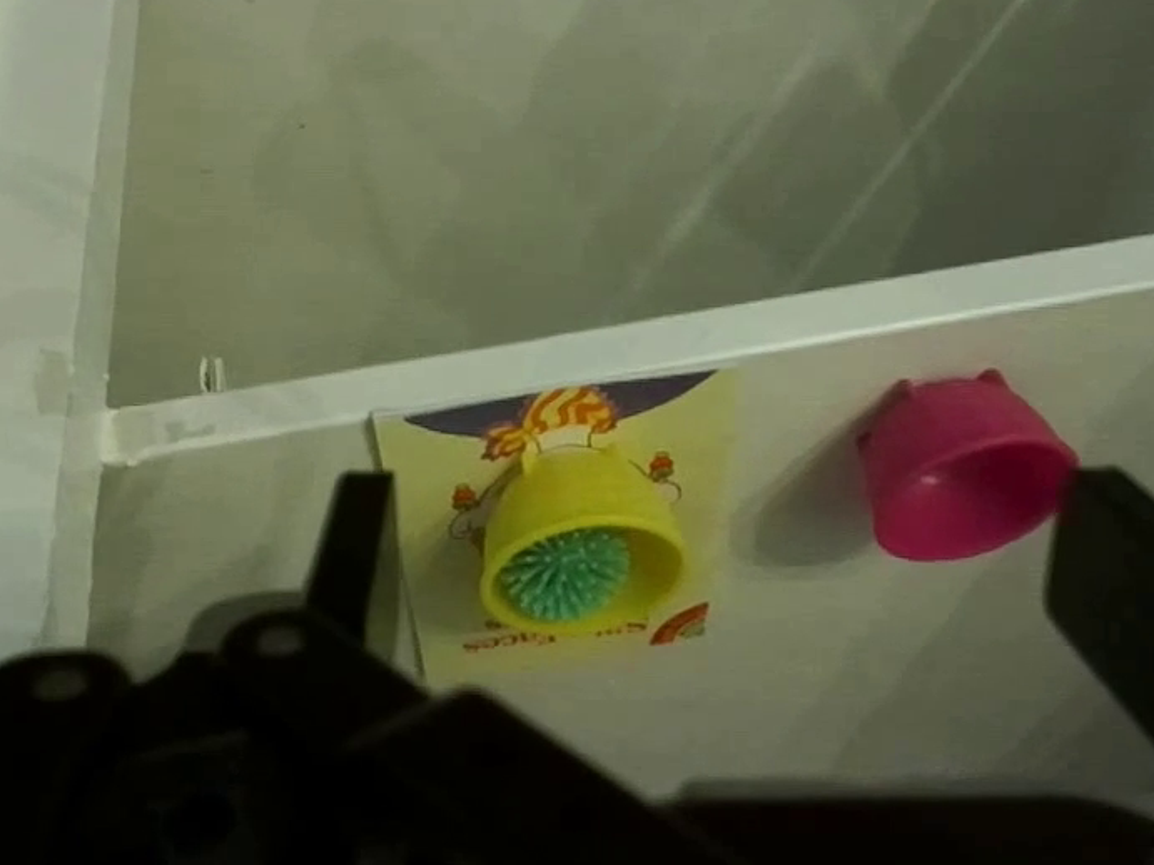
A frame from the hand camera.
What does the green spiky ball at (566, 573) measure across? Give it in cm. 3.7 centimeters or so.
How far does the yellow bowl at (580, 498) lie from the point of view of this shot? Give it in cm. I'd estimate 32.9 centimeters.
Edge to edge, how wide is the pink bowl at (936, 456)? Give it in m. 0.056 meters or so.
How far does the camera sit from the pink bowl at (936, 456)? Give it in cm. Depth: 33.4 centimeters.
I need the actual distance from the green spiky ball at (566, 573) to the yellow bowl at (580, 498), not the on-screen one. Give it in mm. Roughly 25 millimeters in a straight line.
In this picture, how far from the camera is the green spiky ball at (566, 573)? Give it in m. I'd say 0.340 meters.
